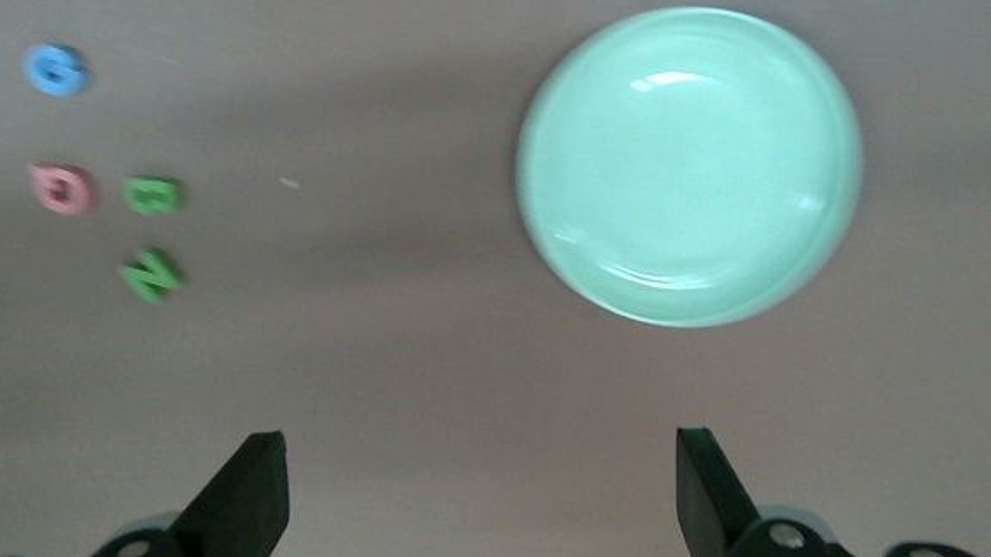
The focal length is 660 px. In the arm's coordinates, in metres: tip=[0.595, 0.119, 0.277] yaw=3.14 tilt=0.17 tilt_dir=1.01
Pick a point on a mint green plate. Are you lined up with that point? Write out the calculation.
Mint green plate: at (689, 168)
Spot straight below the gripper: (540, 190)
Gap right in the image ~ 0.093 m
Gap up in the image ~ 0.011 m
Image right, in the arm's axes = (cos(yaw), sin(yaw)) = (cos(3.14), sin(3.14)) = (-1.000, 0.002)
Image up, in the arm's axes = (-sin(yaw), cos(yaw)) = (-0.002, -1.000)
Move = gap right * image right + gap up * image up = 0.093 * (-1.000, 0.002) + 0.011 * (-0.002, -1.000) = (-0.093, -0.011) m
New position = tip + move = (0.595, 0.119) + (-0.093, -0.011) = (0.502, 0.108) m
Distance to move = sqrt((-0.093)**2 + (-0.011)**2) = 0.094 m
Lined up (within 0.02 m)? 0.094 >= 0.02, so no
